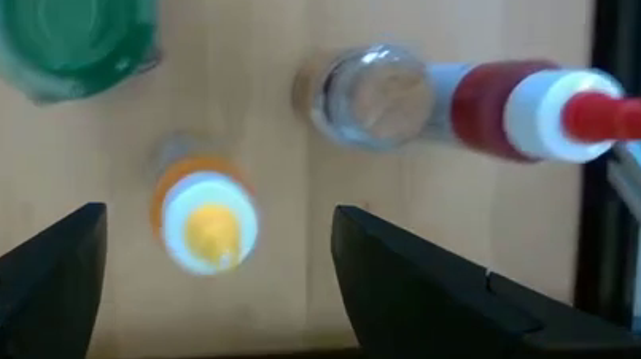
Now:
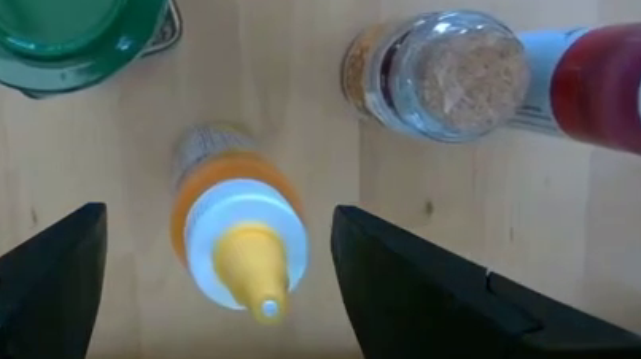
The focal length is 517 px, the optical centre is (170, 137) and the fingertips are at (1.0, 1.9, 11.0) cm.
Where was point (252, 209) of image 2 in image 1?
[219, 206]
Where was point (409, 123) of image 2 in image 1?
[344, 134]
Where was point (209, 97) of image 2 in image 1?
[181, 110]
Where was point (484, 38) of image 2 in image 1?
[399, 68]
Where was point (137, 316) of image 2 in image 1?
[113, 301]
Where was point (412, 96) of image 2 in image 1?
[346, 112]
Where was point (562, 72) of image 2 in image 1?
[458, 96]
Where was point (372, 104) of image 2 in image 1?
[316, 118]
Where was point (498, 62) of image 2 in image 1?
[410, 88]
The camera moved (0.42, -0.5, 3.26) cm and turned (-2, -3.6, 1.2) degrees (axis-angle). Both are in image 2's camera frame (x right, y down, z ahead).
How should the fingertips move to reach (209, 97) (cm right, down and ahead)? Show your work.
Match in image 1: (181, 110)
Lens distortion: small
Without the rotation = (181, 110) rotated by (2, 3.6, -1.2) degrees = (213, 91)
Parallax in y = 91 - 97 = -6 px, too small to triangulate
Depth by eye ≈ 20.3 cm
Right of the camera = (x - centre x) × depth / focal length = (209 - 170) × 20.3 / 517 = 1.5 cm
Down from the camera = (y - centre y) × depth / focal length = (97 - 137) × 20.3 / 517 = -1.6 cm
Offset = (right, down, depth) - fingertips = (1.5, -1.6, 20.3) - (1.0, 1.9, 11.0) = (0.5, -3.5, 9.3) cm
If I closed now, would that point be between the fingertips? no
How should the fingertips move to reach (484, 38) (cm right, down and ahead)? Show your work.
Match in image 1: (399, 68)
Lens distortion: small
Without the rotation = (399, 68) rotated by (2, 3.6, -1.2) degrees = (439, 42)
Parallax in x = 439 - 484 = -45 px
Pixels from centre = 439 - 170 = 269 px
Depth = (focal length × move right - pixels from centre × move ahead) / parallax = (517 × 0.42 - 269 × 3.26) / (-45) = (217.14 - 876.94) / (-45) = -659.8 / (-45) = 14.7 cm
Right of the camera = (x - centre x) × depth / focal length = (484 - 170) × 14.7 / 517 = 8.9 cm
Down from the camera = (y - centre y) × depth / focal length = (38 - 137) × 14.7 / 517 = -2.8 cm
Offset = (right, down, depth) - fingertips = (8.9, -2.8, 14.7) - (1.0, 1.9, 11.0) = (7.9, -4.7, 3.7) cm
If I closed now, would that point be between the fingertips? no
